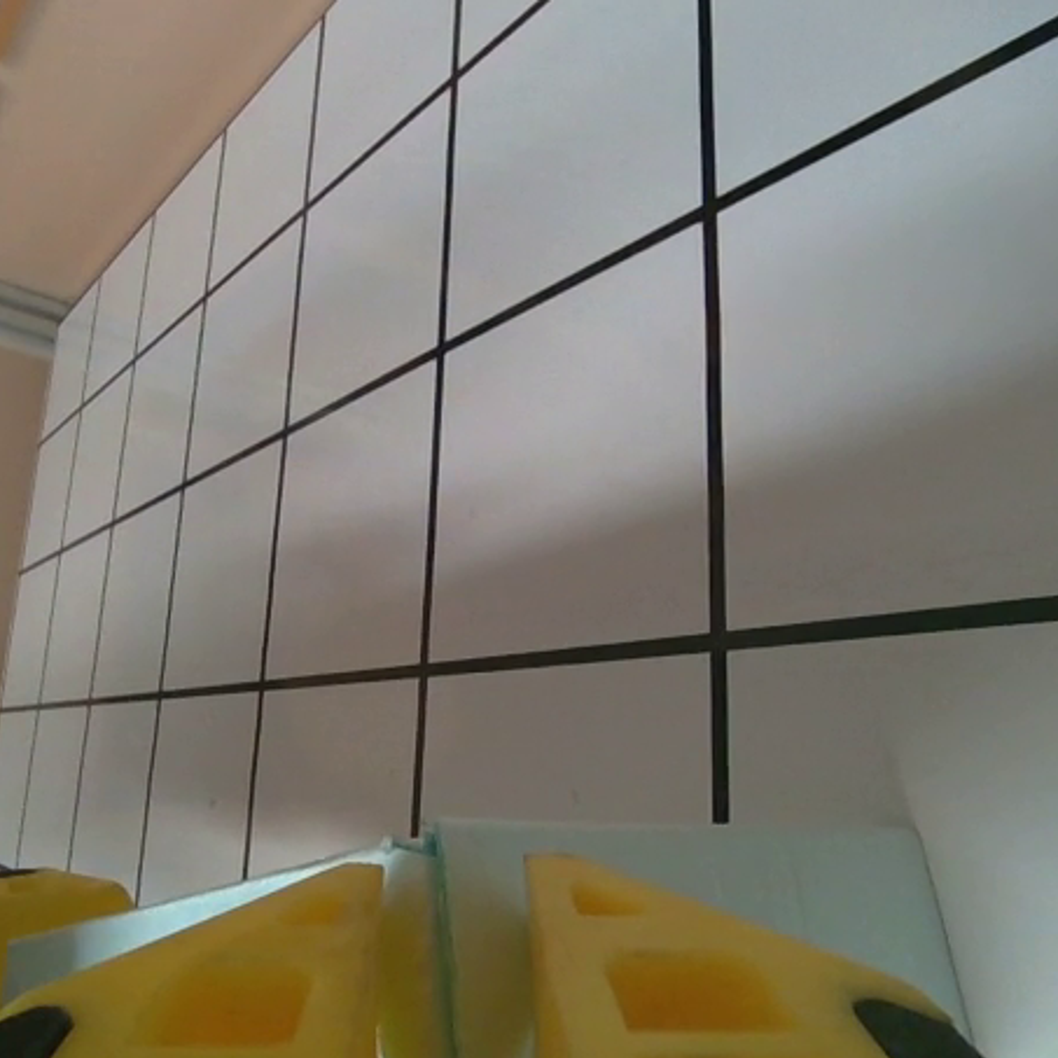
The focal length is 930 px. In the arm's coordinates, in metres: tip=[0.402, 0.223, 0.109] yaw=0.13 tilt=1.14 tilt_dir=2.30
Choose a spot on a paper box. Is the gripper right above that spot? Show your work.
Paper box: at (823, 884)
Spot straight below the gripper: (780, 912)
Offset right in the picture ≈ 0.003 m
Offset up in the picture ≈ 0.004 m
Picture right, in the arm's axes = (cos(yaw), sin(yaw)) = (cos(0.13), sin(0.13)) = (0.992, 0.130)
Picture up, in the arm's axes = (-sin(yaw), cos(yaw)) = (-0.130, 0.992)
Move = offset right × picture right + offset up × picture up = 0.003 × (0.992, 0.130) + 0.004 × (-0.130, 0.992) = (0.002, 0.004) m
New position = tip + move = (0.402, 0.223) + (0.002, 0.004) = (0.404, 0.227) m
Length of the move = √(0.002² + 0.004²) = 0.004 m
Lined up (within 0.02 m)? 0.004 < 0.02, so yes
